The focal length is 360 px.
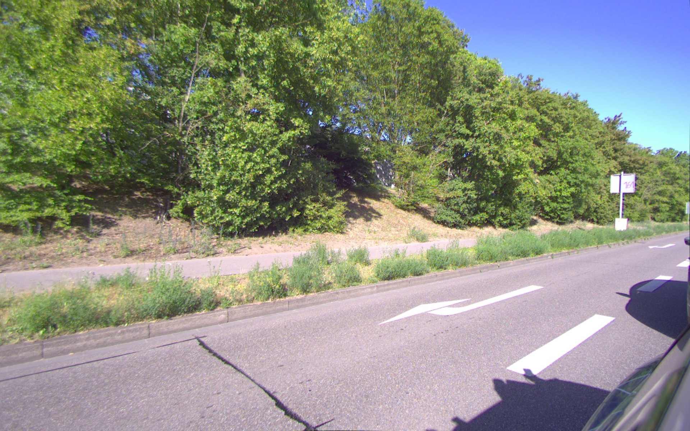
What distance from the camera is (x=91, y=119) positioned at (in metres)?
7.87

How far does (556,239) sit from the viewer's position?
1392 cm

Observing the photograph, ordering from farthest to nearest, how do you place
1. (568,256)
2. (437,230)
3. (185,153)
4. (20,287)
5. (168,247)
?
(437,230)
(568,256)
(185,153)
(168,247)
(20,287)

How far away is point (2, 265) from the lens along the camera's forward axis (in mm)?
6705

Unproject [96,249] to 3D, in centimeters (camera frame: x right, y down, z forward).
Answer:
(-557, 84, 814)

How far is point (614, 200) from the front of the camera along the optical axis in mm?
34460

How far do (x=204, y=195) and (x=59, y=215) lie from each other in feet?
10.5

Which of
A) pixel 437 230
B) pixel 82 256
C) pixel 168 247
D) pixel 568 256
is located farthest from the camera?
pixel 437 230

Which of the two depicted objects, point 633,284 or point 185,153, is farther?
point 185,153

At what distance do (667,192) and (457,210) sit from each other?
2483 inches

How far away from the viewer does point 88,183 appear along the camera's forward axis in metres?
10.9

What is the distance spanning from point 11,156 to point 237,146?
5106 millimetres

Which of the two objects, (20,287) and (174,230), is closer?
(20,287)

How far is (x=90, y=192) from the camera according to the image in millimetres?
10407

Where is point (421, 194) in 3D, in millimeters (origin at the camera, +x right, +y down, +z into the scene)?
(4077, -825, 17947)

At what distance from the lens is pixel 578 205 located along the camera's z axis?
29337 mm

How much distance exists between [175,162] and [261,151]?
294 centimetres

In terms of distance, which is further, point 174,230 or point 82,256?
point 174,230

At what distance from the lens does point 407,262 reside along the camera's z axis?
7990mm

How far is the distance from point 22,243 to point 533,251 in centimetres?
1410

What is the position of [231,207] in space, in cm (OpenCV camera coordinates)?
(-324, -12, 1063)

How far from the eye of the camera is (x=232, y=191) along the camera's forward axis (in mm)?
9761

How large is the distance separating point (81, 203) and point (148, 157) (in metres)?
2.08
